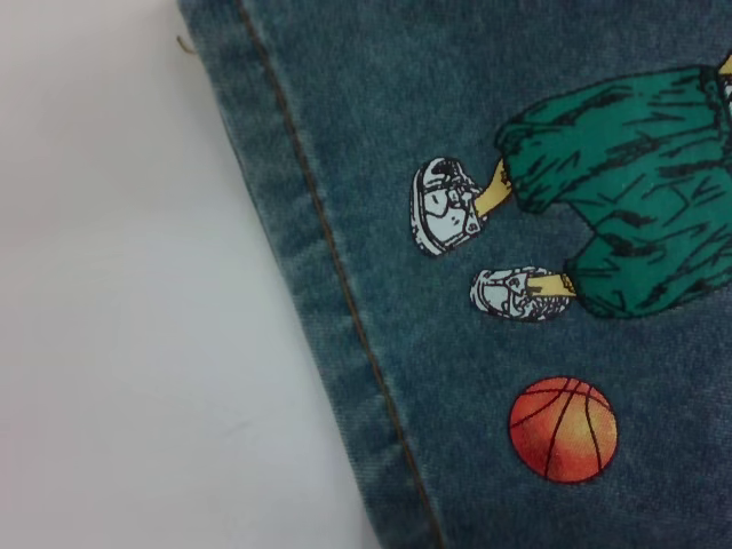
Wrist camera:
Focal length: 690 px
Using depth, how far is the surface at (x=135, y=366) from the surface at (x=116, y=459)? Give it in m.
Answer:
about 0.028 m
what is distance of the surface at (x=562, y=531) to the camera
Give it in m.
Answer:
about 0.185 m
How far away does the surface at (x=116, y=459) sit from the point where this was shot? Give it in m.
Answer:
about 0.206 m
